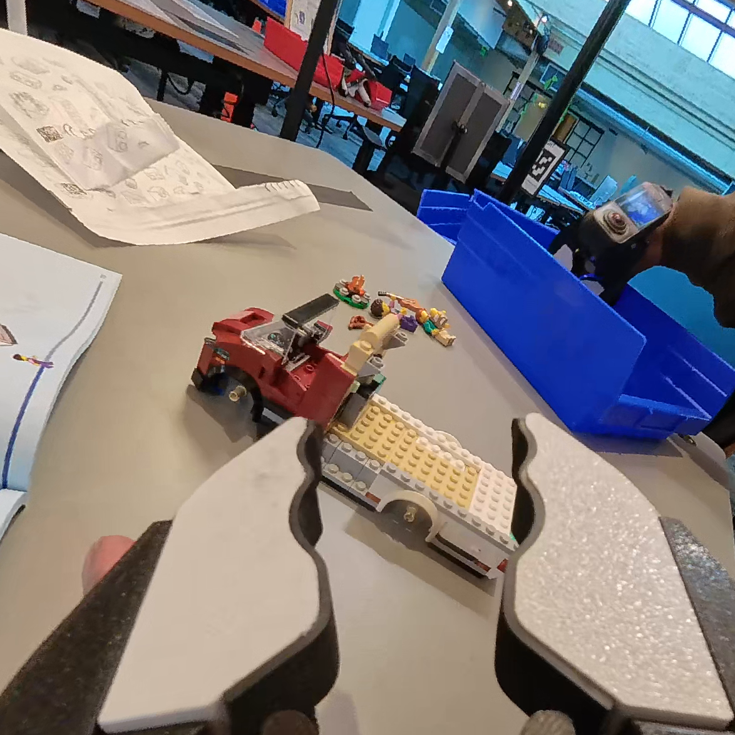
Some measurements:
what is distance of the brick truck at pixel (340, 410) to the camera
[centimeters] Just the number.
25.2
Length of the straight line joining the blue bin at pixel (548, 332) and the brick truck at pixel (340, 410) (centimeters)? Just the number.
29.2
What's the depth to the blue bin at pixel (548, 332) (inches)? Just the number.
18.6
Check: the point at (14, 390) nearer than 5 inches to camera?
No
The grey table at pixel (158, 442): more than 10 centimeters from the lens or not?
Yes
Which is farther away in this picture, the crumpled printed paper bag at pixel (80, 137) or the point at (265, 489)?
crumpled printed paper bag at pixel (80, 137)
